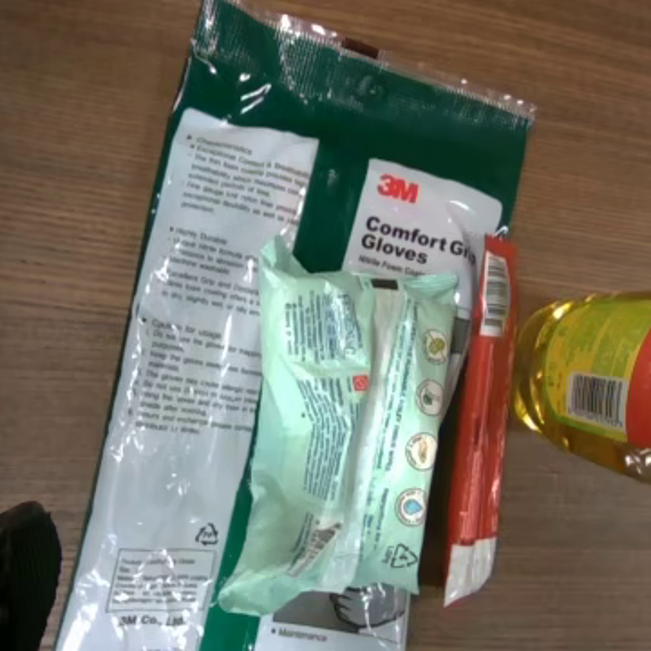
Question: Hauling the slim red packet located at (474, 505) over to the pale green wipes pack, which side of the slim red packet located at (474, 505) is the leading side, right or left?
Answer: left

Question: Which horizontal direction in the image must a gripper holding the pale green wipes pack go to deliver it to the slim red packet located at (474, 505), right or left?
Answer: right

